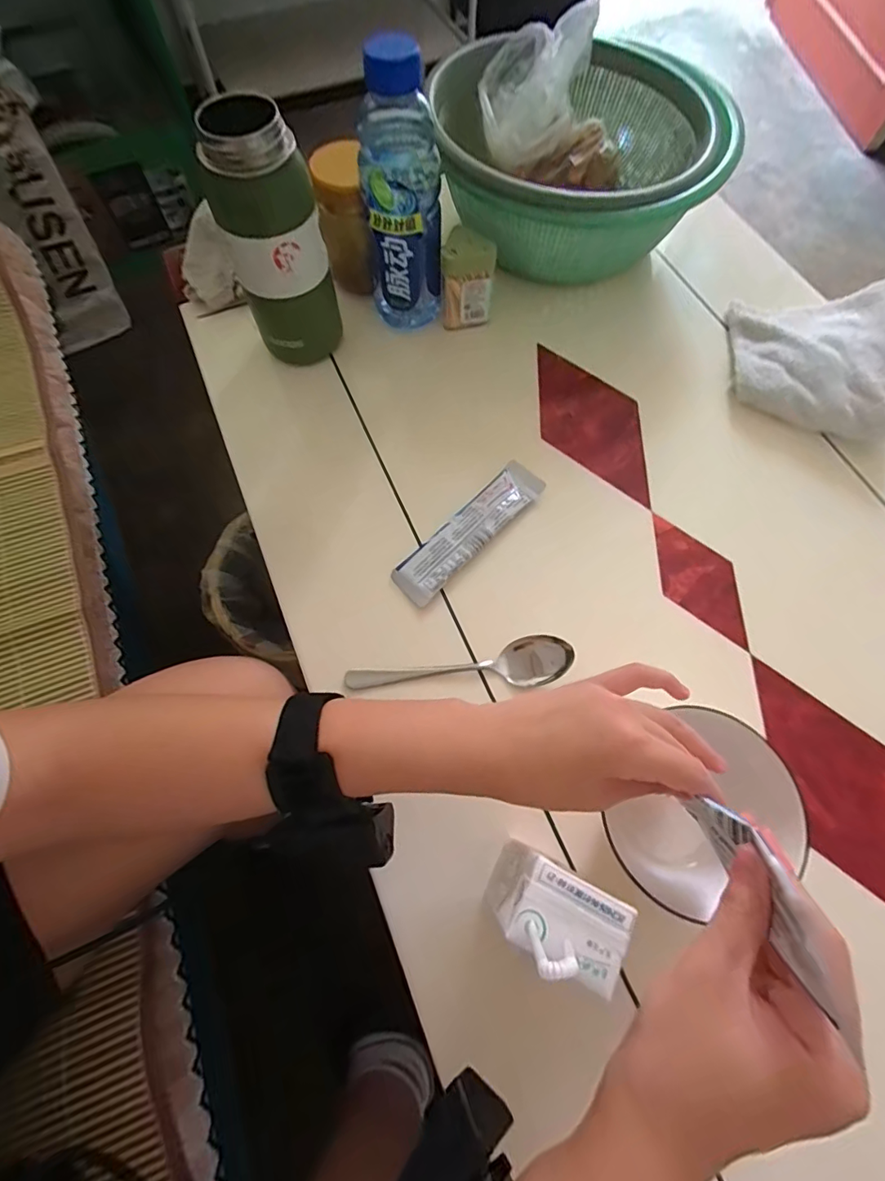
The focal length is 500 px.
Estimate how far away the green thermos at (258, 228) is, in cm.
43.6
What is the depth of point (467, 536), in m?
0.420
